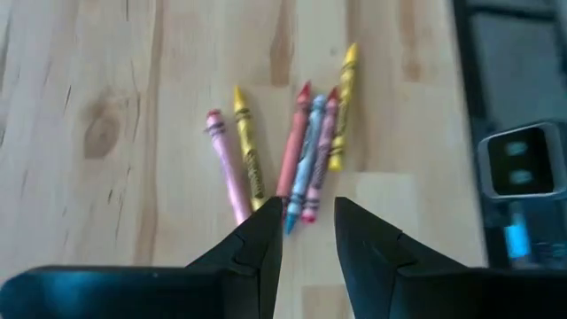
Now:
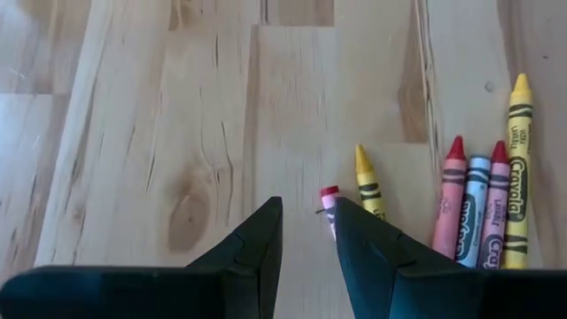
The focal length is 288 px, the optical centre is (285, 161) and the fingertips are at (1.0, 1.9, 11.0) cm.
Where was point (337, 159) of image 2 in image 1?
[221, 90]
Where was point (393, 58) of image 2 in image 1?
[269, 24]
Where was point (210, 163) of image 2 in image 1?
[120, 93]
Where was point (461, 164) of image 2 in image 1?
[307, 98]
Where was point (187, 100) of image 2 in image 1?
[100, 43]
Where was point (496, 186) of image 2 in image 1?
[329, 114]
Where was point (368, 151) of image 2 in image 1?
[243, 89]
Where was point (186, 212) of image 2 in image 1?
[99, 129]
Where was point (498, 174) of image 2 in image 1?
[331, 106]
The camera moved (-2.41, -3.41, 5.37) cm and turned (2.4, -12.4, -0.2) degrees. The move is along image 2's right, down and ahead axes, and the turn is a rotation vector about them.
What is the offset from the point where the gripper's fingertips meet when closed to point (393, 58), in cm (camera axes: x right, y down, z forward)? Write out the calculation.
In image 1: (269, 24)
Lens distortion: small
Without the rotation = (269, 24) rotated by (-2.4, 12.4, 0.2) degrees = (332, 37)
Parallax in x = 332 - 393 = -61 px
Pixels from centre = 332 - 285 = 47 px
Depth = (focal length * move right - pixels from centre * move ahead) / parallax = (288 * (-2.41) - 47 * 5.37) / (-61) = (-694.08 - 252.39) / (-61) = -946.47 / (-61) = 15.5 cm
Right of the camera = (x - centre x) * depth / focal length = (393 - 285) * 15.5 / 288 = 5.8 cm
Down from the camera = (y - centre y) * depth / focal length = (58 - 161) * 15.5 / 288 = -5.5 cm
Offset = (right, down, depth) - fingertips = (5.8, -5.5, 15.5) - (1.0, 1.9, 11.0) = (4.8, -7.4, 4.5) cm
Is that point where the fingertips would close? no
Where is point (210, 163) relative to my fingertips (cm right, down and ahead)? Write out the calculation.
In image 1: (120, 93)
Lens distortion: small
Without the rotation = (120, 93) rotated by (-2.4, 12.4, 0.2) degrees = (196, 111)
Parallax in y = 111 - 163 = -52 px
Pixels from centre = 111 - 161 = -50 px
Depth = (focal length * move down - pixels from centre * move ahead) / parallax = (288 * (-3.41) - (-50) * 5.37) / (-52) = (-982.08 - (-268.5)) / (-52) = -713.58 / (-52) = 13.7 cm
Right of the camera = (x - centre x) * depth / focal length = (210 - 285) * 13.7 / 288 = -3.6 cm
Down from the camera = (y - centre y) * depth / focal length = (163 - 161) * 13.7 / 288 = 0.1 cm
Offset = (right, down, depth) - fingertips = (-3.6, 0.1, 13.7) - (1.0, 1.9, 11.0) = (-4.6, -1.8, 2.7) cm
Is that point where the fingertips would close? no
